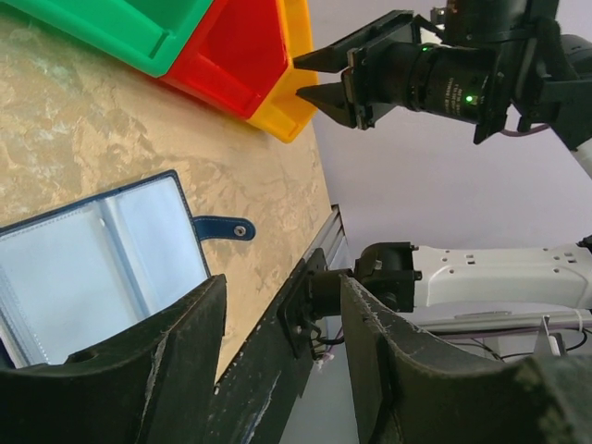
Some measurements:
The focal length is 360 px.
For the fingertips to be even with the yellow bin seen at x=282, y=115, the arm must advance 29 centimeters.
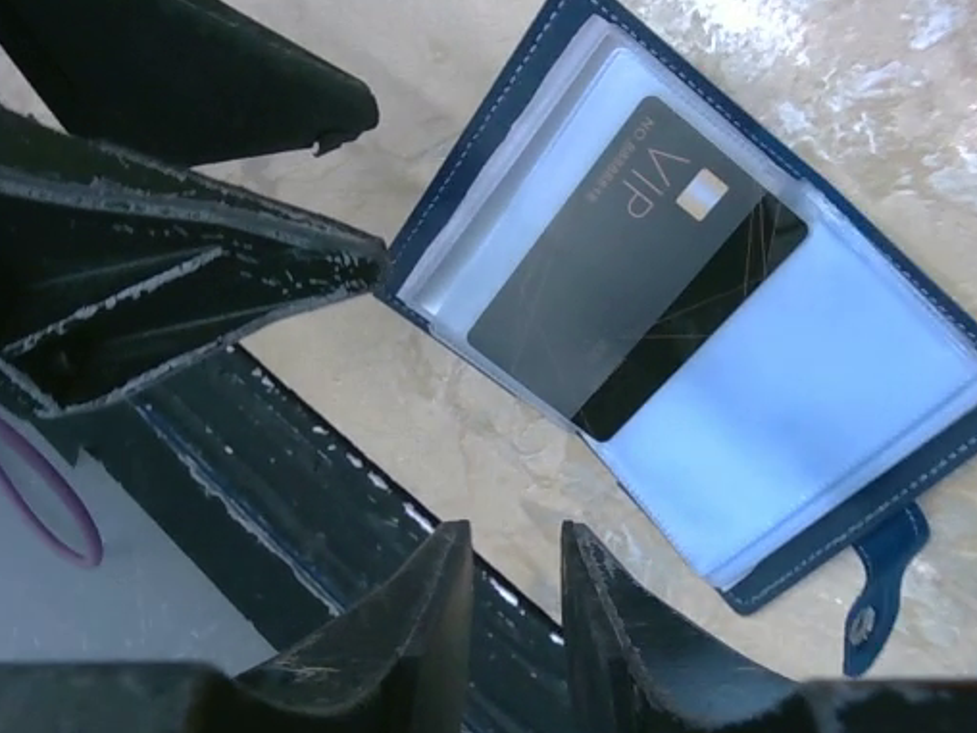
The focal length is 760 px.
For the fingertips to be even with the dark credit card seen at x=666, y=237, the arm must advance 9 centimeters.
